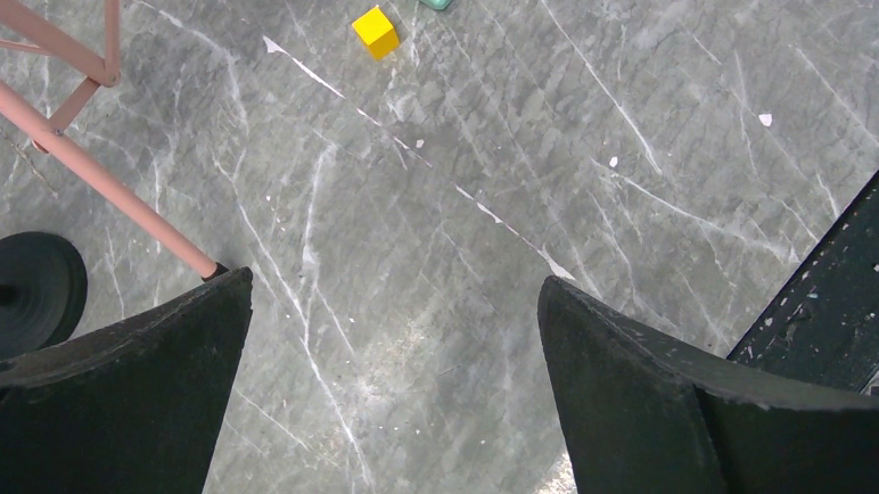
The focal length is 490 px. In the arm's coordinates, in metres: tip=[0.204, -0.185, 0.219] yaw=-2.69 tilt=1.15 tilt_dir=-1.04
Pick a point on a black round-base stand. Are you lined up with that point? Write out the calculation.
Black round-base stand: pixel (22, 294)
Spot straight below the gripper: (454, 323)
Offset right in the image ≈ -0.349 m
Offset up in the image ≈ 0.020 m
Image right, in the arm's axes = (cos(yaw), sin(yaw)) = (cos(-2.69), sin(-2.69)) = (-0.900, -0.436)
Image up, in the arm's axes = (-sin(yaw), cos(yaw)) = (0.436, -0.900)
Move = offset right · image right + offset up · image up = -0.349 · (-0.900, -0.436) + 0.020 · (0.436, -0.900) = (0.323, 0.134) m
Target = tip + move = (0.204, -0.185) + (0.323, 0.134) = (0.527, -0.051) m
Length of the move = √(0.323² + 0.134²) = 0.350 m
Lined up (within 0.02 m)? 0.350 ≥ 0.02, so no
